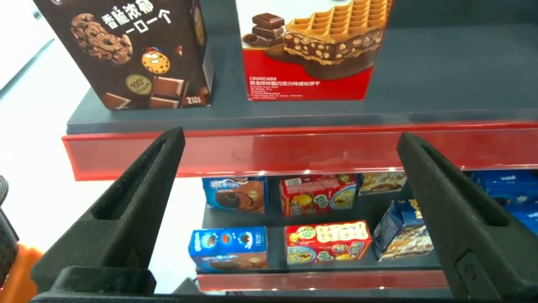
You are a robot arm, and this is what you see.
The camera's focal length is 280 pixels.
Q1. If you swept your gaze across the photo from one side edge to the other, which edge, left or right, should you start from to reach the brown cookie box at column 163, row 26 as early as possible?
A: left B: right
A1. A

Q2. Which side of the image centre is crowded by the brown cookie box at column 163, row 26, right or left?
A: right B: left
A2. B

